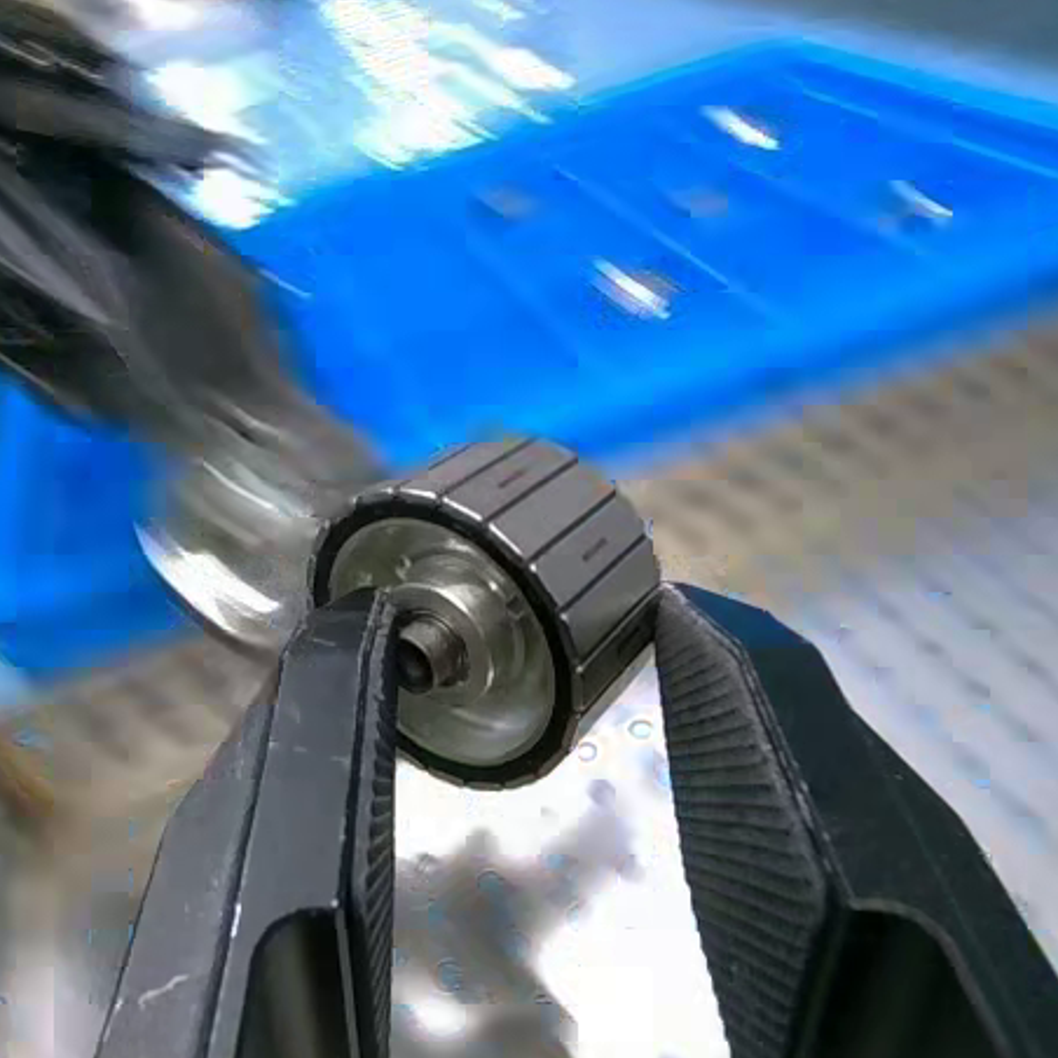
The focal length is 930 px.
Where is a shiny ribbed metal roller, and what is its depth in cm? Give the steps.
Pixel: (513, 558)
Edges: (424, 472), (579, 728)
Apparent span = √((579 − 424)² + (728 − 472)²) = 299 px
Real span ≈ 3.3 cm
Distance from the camera = focal length × real span ÷ apparent span = 930 × 3.3 ÷ 299 = 10.3 cm
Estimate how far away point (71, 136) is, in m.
0.151
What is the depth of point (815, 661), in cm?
7.8
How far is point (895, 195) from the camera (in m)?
0.343
